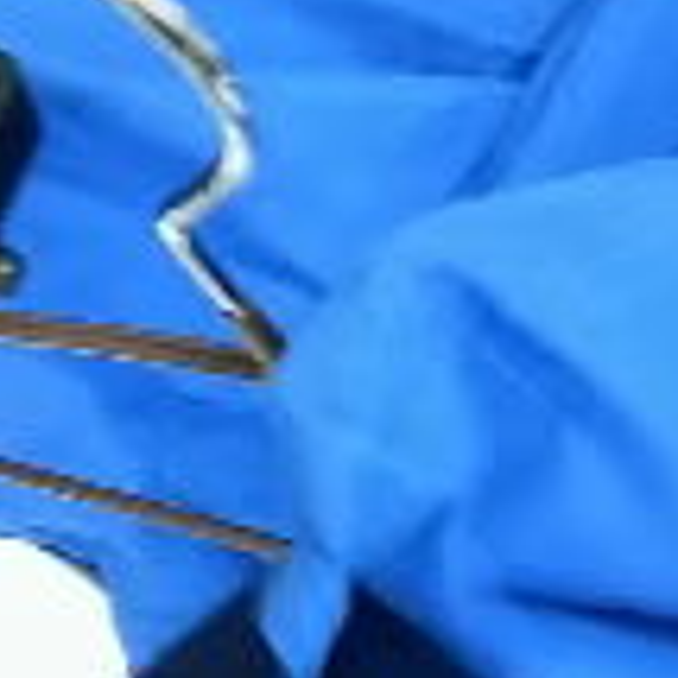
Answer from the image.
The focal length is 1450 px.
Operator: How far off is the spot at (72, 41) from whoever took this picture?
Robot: 44.3 cm.
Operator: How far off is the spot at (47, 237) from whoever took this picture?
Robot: 45.6 cm.
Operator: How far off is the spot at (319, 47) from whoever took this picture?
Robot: 44.0 cm.
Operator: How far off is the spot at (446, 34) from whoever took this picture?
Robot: 43.1 cm.
